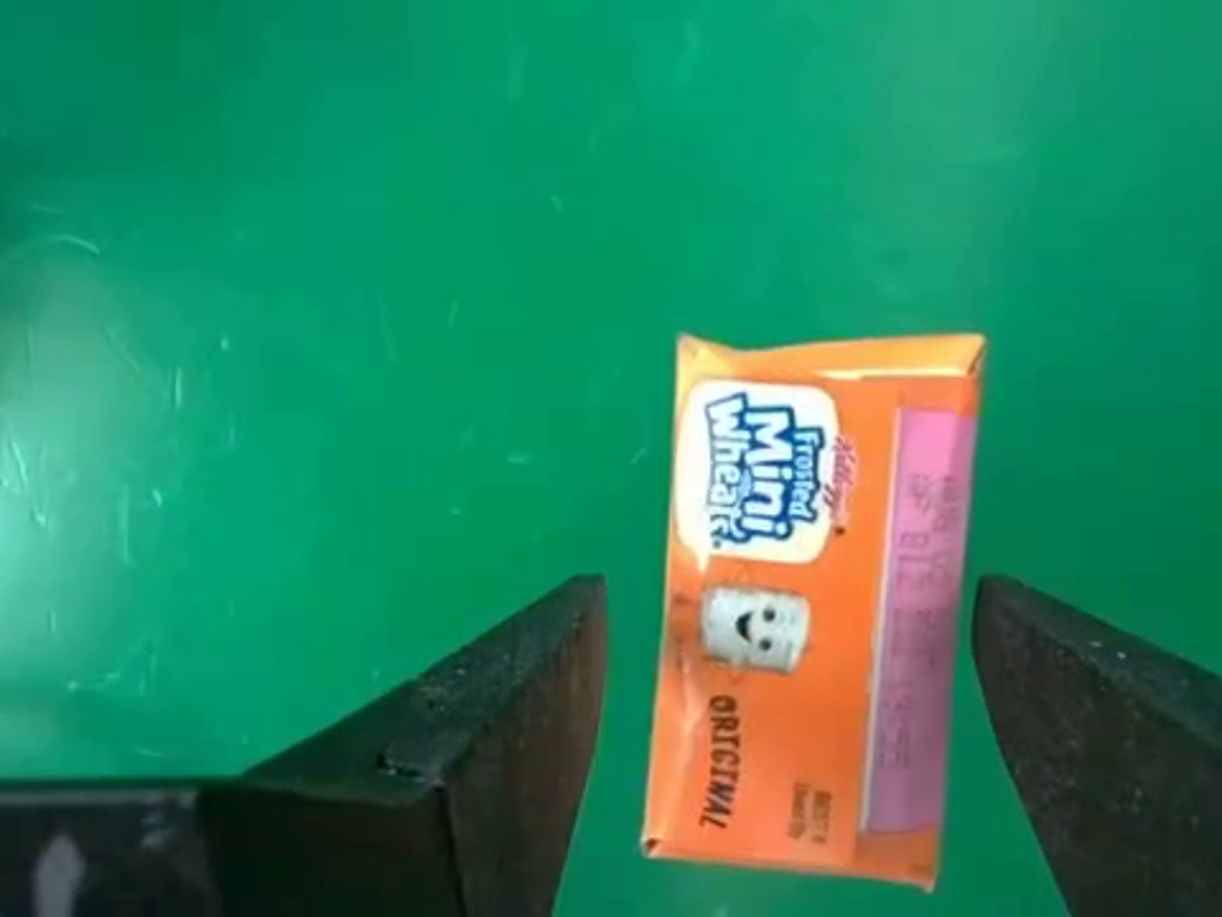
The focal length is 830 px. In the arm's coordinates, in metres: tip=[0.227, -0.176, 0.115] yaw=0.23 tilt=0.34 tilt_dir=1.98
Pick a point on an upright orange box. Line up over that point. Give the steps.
Upright orange box: at (818, 612)
Spot straight below the gripper: (793, 610)
Error right in the image: about 0.003 m
Error up in the image: about 0.000 m
Image right, in the arm's axes = (cos(yaw), sin(yaw)) = (cos(0.23), sin(0.23)) = (0.974, 0.228)
Image up, in the arm's axes = (-sin(yaw), cos(yaw)) = (-0.228, 0.974)
Move = error right * image right + error up * image up = 0.003 * (0.974, 0.228) + 0.000 * (-0.228, 0.974) = (0.003, 0.001) m
Goal = tip + move = (0.227, -0.176) + (0.003, 0.001) = (0.230, -0.175) m
Distance to move = sqrt(0.003^2 + 0.001^2) = 0.003 m
Lined up to begin with (within 0.02 m)? 0.003 < 0.02, so yes
